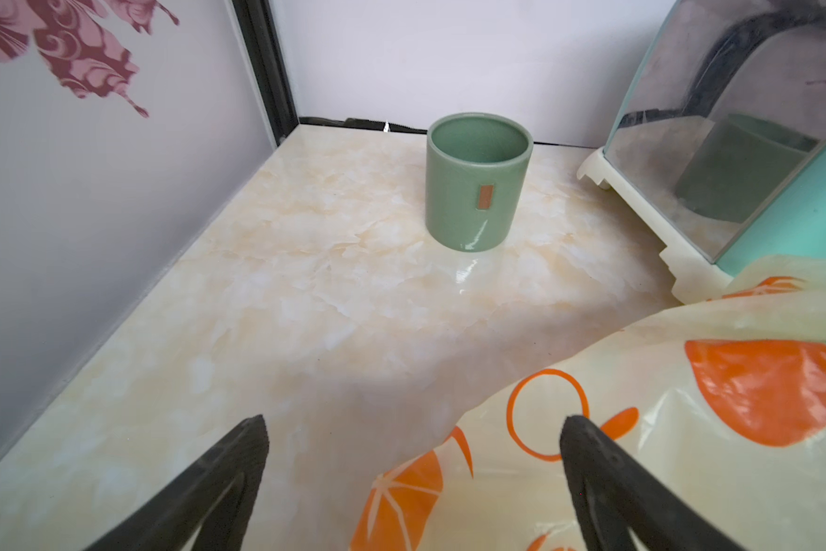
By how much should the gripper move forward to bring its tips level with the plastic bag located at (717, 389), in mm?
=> Roughly 19 millimeters.
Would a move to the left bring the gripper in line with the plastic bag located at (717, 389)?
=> No.
